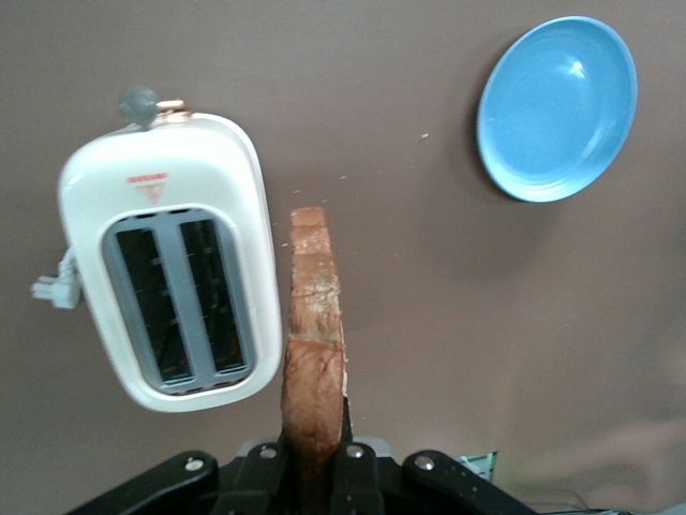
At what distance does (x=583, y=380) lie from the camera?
675 mm

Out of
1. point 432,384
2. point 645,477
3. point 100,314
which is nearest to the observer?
point 100,314

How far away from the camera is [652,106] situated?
0.518 meters

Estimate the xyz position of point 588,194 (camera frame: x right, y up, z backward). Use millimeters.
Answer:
(320, 89, -544)

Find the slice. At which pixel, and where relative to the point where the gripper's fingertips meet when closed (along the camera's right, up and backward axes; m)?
(314,354), offset (0.001, 0.036, 0.045)

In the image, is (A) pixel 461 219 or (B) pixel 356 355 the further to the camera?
(B) pixel 356 355

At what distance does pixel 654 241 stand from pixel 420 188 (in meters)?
0.384

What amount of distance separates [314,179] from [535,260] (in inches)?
12.77

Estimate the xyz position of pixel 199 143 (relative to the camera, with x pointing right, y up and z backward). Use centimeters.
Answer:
(-9.6, 7.8, -27.1)

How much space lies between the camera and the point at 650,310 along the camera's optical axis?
651 millimetres

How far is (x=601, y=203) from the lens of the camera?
0.555 metres

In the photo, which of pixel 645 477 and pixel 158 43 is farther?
pixel 645 477

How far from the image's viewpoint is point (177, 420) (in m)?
0.528

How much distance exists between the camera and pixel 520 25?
0.443 meters

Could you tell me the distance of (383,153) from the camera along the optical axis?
46.2 centimetres

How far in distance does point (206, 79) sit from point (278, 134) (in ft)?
0.274

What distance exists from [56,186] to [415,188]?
1.216 ft

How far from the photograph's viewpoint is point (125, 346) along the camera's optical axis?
300 millimetres
